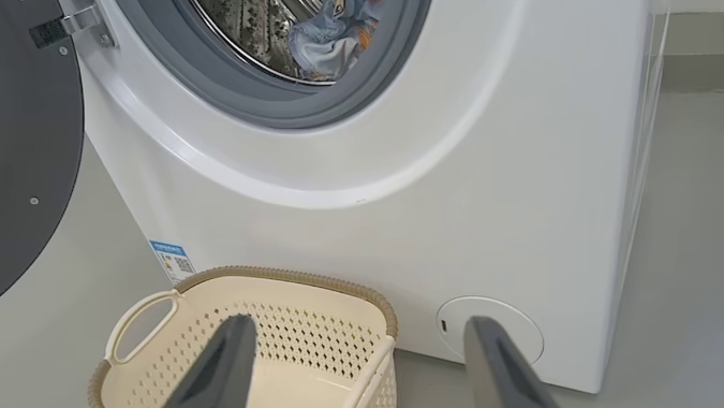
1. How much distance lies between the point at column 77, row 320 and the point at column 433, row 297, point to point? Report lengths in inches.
approximately 23.4 inches
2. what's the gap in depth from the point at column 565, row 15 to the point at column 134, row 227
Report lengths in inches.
approximately 26.9 inches
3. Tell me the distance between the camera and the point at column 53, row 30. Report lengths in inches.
approximately 18.8 inches
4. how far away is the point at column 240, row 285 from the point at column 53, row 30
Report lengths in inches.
approximately 12.2 inches
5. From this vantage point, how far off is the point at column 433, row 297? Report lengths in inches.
approximately 19.9 inches
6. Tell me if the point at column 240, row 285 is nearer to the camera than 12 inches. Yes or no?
no
